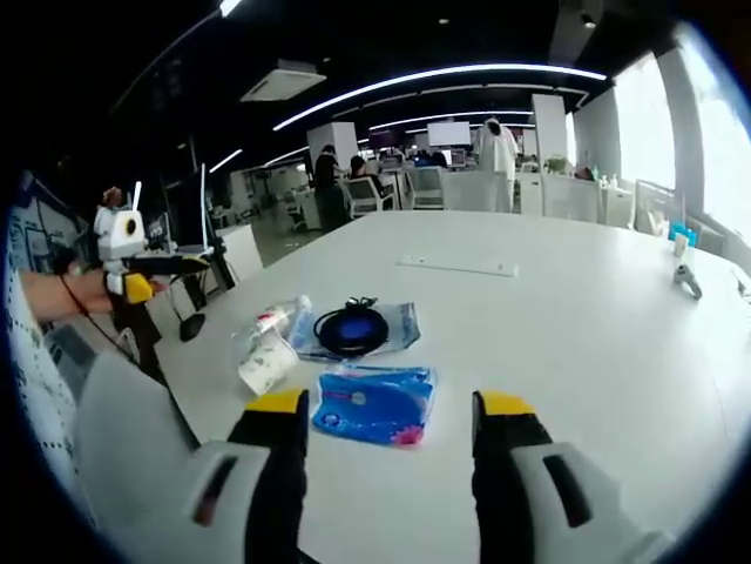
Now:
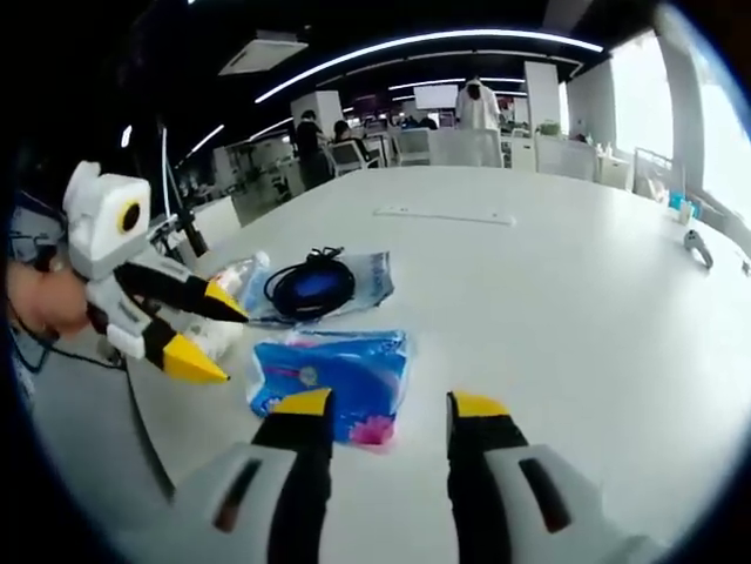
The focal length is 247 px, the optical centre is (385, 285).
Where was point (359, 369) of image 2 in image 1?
[398, 393]
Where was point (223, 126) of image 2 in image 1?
[241, 150]
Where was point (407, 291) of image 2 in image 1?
[432, 337]
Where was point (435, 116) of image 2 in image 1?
[448, 153]
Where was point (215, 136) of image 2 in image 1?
[232, 160]
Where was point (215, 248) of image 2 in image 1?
[247, 281]
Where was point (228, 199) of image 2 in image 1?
[248, 226]
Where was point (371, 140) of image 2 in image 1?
[386, 175]
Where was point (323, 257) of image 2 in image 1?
[360, 306]
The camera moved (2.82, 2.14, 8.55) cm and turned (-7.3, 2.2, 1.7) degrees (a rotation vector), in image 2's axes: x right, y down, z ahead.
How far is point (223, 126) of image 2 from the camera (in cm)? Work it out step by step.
Match in image 1: (241, 150)
Lens distortion: too large to triangulate
Estimated depth ~ 374.0 cm
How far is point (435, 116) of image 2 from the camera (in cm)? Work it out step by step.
Match in image 1: (448, 153)
Lens distortion: too large to triangulate
Estimated depth ~ 269.4 cm
